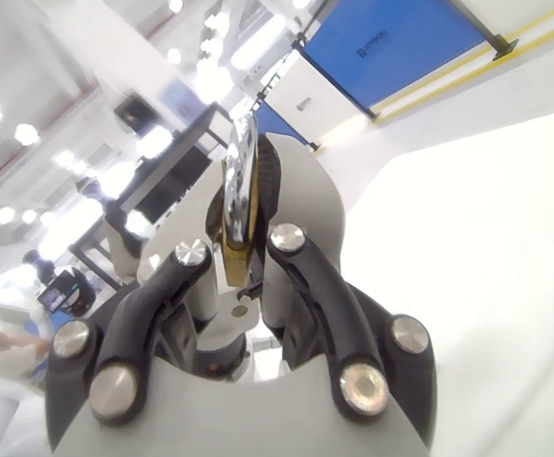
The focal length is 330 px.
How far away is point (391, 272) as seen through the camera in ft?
1.60

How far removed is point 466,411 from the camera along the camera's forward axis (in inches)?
11.41

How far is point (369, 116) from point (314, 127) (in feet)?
2.84

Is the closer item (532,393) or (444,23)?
(532,393)

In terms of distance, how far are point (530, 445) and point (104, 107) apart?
5.66 m

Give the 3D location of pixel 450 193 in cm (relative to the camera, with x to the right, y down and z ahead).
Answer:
(25.3, -5.1, 49.6)

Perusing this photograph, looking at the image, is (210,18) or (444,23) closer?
(444,23)

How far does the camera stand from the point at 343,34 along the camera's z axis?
2664mm

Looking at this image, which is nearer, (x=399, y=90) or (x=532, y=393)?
(x=532, y=393)

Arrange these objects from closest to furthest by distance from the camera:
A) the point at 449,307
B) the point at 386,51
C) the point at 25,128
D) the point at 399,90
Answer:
the point at 449,307 < the point at 386,51 < the point at 399,90 < the point at 25,128

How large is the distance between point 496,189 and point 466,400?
10.07 inches

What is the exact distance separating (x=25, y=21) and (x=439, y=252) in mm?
4254

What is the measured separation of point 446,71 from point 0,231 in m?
6.83

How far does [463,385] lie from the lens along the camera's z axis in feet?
1.00

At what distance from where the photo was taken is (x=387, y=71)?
2.77 metres

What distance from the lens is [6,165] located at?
4.38 meters

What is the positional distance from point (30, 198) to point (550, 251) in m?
6.65

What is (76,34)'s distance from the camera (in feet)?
8.53

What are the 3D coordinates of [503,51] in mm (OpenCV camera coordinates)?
(1470, -1121, 2012)

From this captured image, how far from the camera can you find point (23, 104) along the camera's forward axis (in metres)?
3.75

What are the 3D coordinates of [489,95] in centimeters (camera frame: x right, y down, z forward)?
(122.7, -75.1, 184.8)

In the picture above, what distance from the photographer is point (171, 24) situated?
14.862ft

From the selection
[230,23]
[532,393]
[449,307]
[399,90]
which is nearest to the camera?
[532,393]
